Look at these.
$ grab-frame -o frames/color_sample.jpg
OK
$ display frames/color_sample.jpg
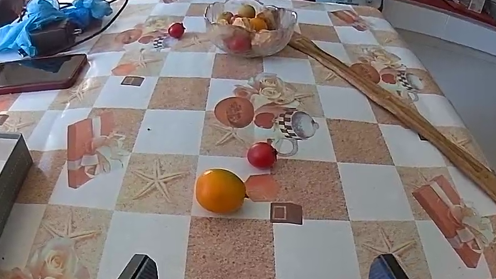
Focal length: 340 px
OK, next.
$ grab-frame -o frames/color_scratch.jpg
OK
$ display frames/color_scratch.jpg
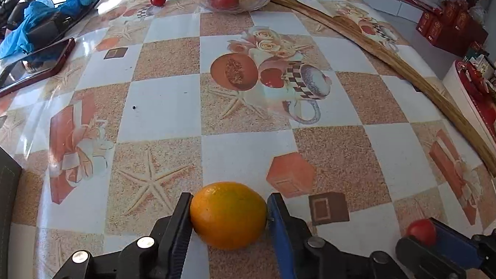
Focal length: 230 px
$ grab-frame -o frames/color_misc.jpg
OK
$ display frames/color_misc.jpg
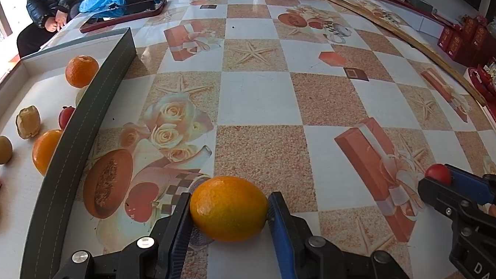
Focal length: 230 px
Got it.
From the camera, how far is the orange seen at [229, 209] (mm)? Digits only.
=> 95
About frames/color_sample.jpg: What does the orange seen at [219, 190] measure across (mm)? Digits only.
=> 38
